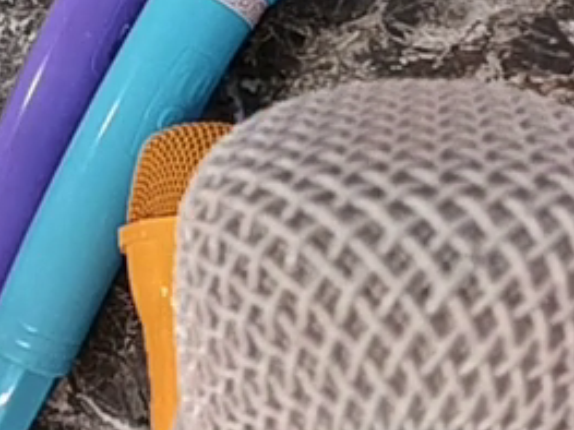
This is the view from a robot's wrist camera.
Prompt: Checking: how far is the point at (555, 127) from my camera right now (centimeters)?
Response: approx. 6.2 centimeters

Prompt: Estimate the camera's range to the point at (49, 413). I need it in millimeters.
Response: approx. 252 millimeters

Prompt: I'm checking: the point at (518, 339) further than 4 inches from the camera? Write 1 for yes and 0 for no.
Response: 0

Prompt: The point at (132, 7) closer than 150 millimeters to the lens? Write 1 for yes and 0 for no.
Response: 0

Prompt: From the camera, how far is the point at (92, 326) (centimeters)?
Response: approx. 25.2 centimeters

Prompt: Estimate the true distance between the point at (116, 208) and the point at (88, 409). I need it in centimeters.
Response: approx. 7.2 centimeters

